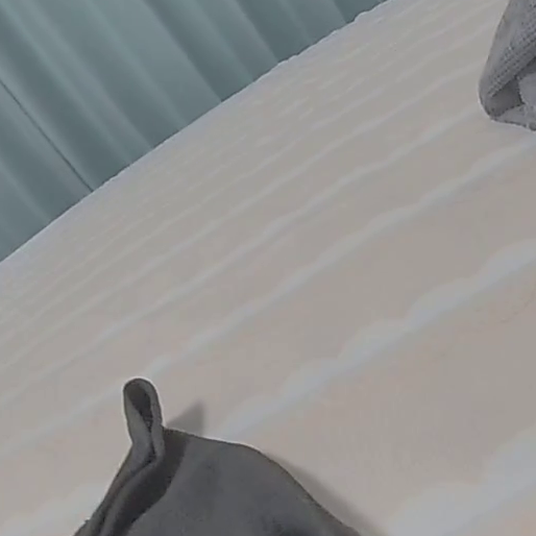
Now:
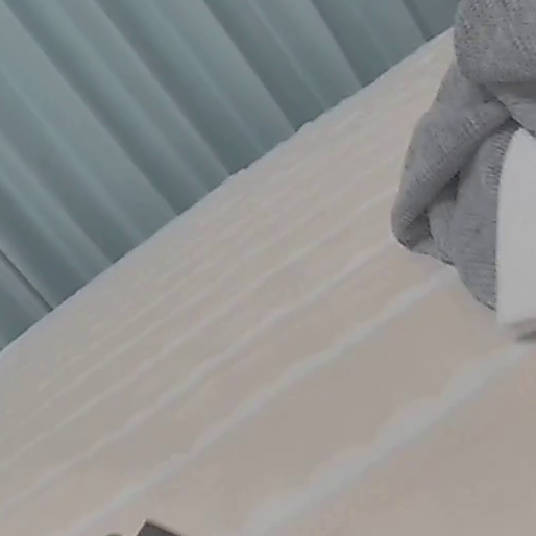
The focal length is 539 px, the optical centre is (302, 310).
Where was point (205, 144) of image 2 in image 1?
[256, 33]
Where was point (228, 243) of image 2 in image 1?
[291, 120]
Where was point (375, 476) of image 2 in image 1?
[478, 304]
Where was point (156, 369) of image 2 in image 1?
[225, 230]
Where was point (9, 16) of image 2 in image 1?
out of view
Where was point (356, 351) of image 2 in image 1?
[446, 203]
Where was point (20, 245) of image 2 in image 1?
[62, 129]
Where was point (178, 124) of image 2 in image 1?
[229, 11]
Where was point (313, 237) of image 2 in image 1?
[387, 110]
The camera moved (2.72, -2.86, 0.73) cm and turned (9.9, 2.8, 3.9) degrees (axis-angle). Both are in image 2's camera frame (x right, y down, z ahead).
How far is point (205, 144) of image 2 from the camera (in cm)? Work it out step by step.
Match in image 1: (256, 33)
Lens distortion: too large to triangulate
Depth ≈ 126.2 cm
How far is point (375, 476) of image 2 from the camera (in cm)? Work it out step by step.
Match in image 1: (478, 304)
Lens distortion: small
With the camera's turn undone = (478, 304) rotated by (-9.9, -2.8, -3.9) degrees = (453, 386)
Shift in y = 386 - 476 = -90 px
Pixels from centre = 386 - 310 = 76 px
Depth = (focal length · move down - pixels from centre · move ahead) / shift = (539 · (-2.86) - 76 · 0.73) / (-90) = (-1541.54 - 55.48) / (-90) = -1597.02 / (-90) = 17.7 cm
